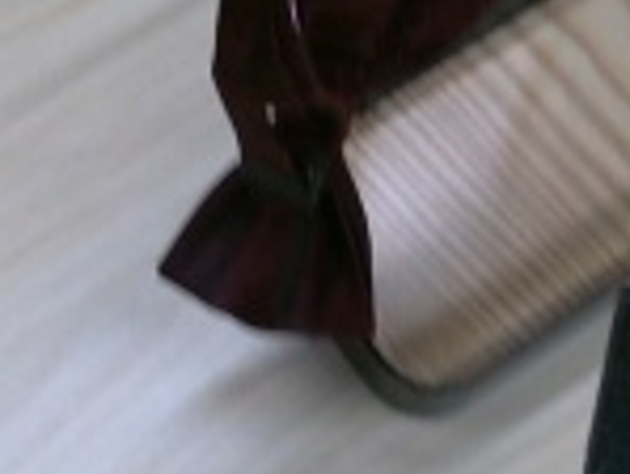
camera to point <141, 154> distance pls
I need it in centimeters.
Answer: Maybe 32.3 cm.
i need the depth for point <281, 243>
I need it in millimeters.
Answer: 234 mm, roughly.
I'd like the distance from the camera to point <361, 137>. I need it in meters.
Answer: Somewhere near 0.314 m.
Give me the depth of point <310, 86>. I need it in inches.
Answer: Its depth is about 7.4 in.
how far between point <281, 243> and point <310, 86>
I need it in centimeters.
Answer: roughly 5.6 cm
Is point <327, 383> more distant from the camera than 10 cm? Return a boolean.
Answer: True
